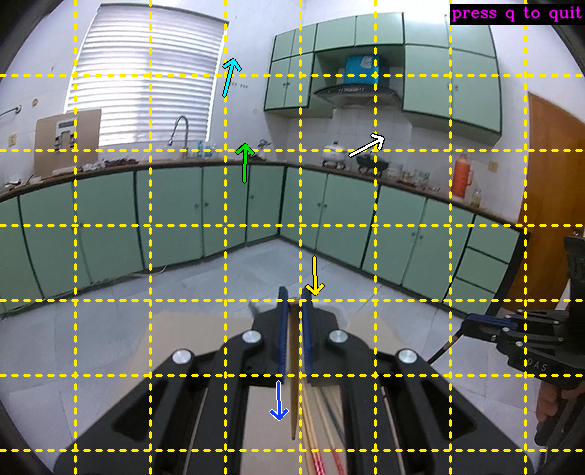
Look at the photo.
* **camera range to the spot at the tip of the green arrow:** 2.31 m
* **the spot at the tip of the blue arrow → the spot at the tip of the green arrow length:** 2.49 m
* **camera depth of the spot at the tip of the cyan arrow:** 1.75 m
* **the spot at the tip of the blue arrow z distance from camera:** 0.27 m
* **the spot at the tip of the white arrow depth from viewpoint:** 1.94 m
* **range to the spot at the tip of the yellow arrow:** 1.50 m
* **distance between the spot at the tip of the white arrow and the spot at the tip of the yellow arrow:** 1.62 m
